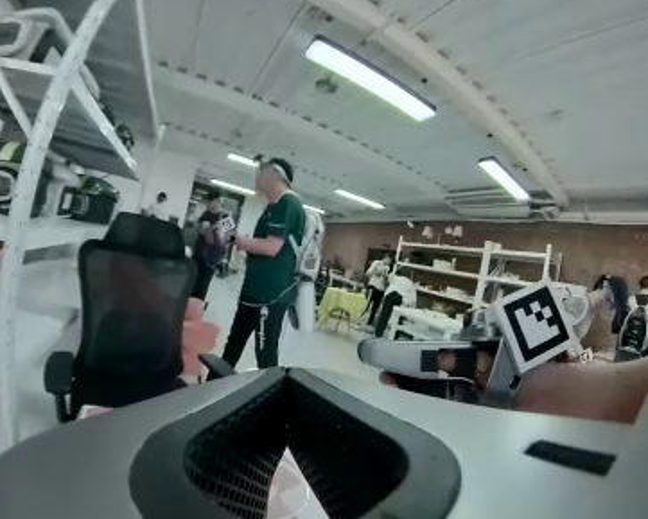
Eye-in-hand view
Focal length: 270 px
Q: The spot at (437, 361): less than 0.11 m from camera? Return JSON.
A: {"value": false}
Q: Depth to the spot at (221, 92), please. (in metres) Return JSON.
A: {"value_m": 2.75}
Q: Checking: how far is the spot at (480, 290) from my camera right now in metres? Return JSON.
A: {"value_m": 4.10}
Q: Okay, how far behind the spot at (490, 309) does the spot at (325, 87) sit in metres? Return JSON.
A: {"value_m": 1.71}
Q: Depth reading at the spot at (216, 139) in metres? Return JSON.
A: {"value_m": 4.39}
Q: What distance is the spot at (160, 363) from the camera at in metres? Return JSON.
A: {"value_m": 1.04}
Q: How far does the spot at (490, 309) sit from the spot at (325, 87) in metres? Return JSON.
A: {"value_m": 2.24}
